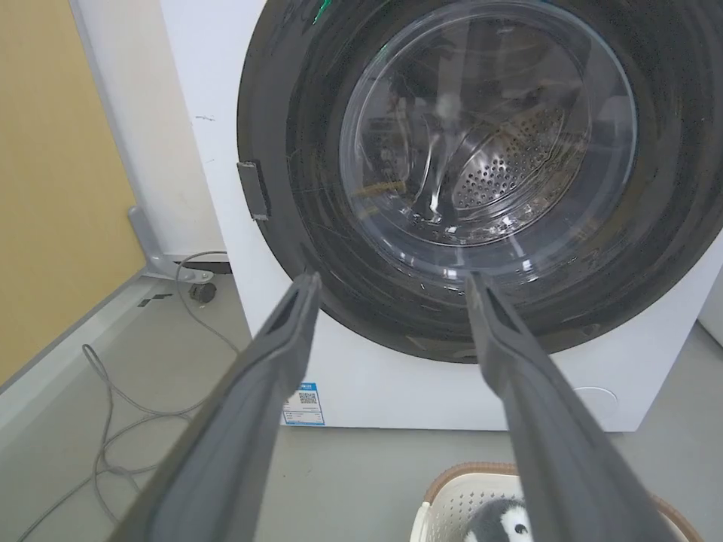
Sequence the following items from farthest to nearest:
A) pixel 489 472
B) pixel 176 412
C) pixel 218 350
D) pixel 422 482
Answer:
pixel 218 350 > pixel 176 412 > pixel 422 482 > pixel 489 472

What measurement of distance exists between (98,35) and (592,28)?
3.381 ft

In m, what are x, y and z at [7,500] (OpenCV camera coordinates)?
(-0.585, 0.379, 0.629)

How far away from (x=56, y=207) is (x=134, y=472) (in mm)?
583

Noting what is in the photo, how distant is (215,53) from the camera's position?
1.152 ft

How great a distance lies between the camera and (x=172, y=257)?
115.8 cm

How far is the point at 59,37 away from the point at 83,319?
62.6 centimetres

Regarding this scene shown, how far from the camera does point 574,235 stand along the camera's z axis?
1.334ft

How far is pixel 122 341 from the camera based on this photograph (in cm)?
95.9

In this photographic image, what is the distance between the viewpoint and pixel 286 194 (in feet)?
1.27

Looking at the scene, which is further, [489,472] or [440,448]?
[440,448]

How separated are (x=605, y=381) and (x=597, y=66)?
0.43 meters

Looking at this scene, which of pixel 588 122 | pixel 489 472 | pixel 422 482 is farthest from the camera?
pixel 422 482

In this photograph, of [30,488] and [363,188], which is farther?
[30,488]

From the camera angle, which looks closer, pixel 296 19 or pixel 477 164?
pixel 296 19

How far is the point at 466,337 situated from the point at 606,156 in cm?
26.0

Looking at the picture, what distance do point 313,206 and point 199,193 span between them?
0.76m

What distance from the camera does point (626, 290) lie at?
1.240 feet

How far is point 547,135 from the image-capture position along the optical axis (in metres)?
0.38

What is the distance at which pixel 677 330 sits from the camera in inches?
17.33

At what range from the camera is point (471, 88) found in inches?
14.22

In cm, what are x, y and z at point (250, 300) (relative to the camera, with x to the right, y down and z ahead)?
(-14.8, 4.0, 50.8)

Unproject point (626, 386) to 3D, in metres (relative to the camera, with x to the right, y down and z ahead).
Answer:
(0.392, 0.174, 0.506)
